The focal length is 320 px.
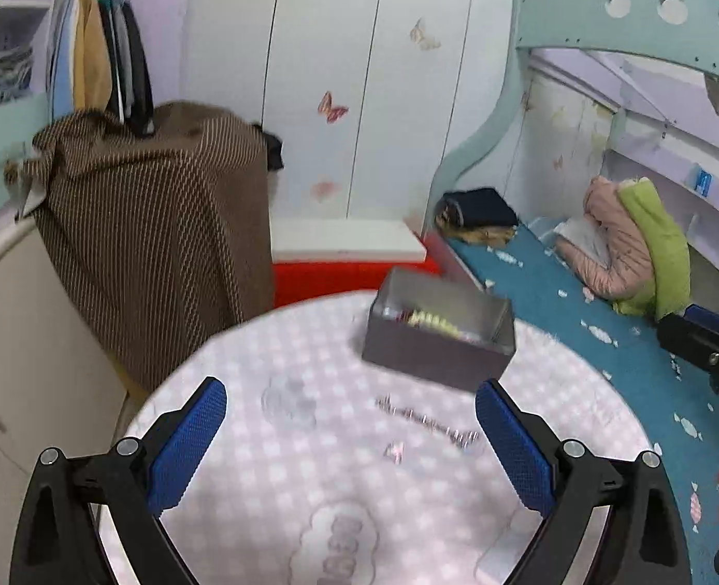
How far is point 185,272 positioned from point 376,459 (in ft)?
1.691

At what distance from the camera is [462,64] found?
3.471 feet

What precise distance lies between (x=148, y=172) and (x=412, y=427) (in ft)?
1.948

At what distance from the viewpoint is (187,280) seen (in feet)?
1.870

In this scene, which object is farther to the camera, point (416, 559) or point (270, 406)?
point (270, 406)

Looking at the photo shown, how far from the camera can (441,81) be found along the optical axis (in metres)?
1.104

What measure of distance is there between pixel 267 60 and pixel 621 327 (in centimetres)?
170.4

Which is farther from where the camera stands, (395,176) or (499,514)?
(395,176)

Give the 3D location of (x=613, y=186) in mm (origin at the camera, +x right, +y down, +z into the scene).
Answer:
(1113, -458, 1004)

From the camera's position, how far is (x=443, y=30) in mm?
959

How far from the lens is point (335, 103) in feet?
3.642

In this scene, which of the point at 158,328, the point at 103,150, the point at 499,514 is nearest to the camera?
the point at 499,514

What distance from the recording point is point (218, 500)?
0.185 metres

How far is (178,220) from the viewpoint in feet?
1.682

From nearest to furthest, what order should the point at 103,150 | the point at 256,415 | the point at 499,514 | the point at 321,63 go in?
the point at 499,514 < the point at 256,415 < the point at 103,150 < the point at 321,63

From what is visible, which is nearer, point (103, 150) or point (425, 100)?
point (103, 150)

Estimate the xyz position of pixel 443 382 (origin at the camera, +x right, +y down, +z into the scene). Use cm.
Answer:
(8.5, 9.1, 30.4)

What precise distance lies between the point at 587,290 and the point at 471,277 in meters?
0.560

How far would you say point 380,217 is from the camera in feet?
4.760

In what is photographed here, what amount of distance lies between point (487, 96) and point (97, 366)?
1.801 meters

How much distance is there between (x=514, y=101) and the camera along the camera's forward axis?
1154 mm

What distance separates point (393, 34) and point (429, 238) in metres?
0.933

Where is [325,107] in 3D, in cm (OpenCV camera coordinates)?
(-13.3, -73.8, 111.0)
